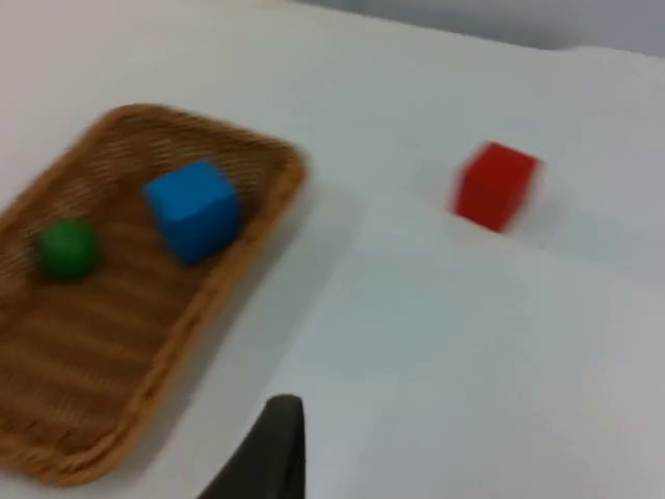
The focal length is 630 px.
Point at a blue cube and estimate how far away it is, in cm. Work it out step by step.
Pixel: (194, 203)
Opposite edges: (177, 170), (217, 250)
Apparent size = sqrt((217 - 177)**2 + (250 - 170)**2) = 89 px
True size ~ 6.8 cm
Distance = focal length * true size / apparent size = 630 * 6.8 / 89 = 48.1 cm
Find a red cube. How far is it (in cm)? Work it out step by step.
Pixel: (497, 179)
Opposite edges: (478, 223), (510, 148)
Apparent size = sqrt((510 - 478)**2 + (223 - 148)**2) = 82 px
True size ~ 6.4 cm
Distance = focal length * true size / apparent size = 630 * 6.4 / 82 = 49.2 cm
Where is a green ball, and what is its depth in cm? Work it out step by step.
Pixel: (68, 244)
Opposite edges: (62, 221), (73, 279)
Apparent size = sqrt((73 - 62)**2 + (279 - 221)**2) = 59 px
True size ~ 4.4 cm
Distance = focal length * true size / apparent size = 630 * 4.4 / 59 = 47.0 cm
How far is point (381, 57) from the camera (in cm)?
70.0
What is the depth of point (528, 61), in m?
0.69
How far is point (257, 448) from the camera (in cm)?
9.1
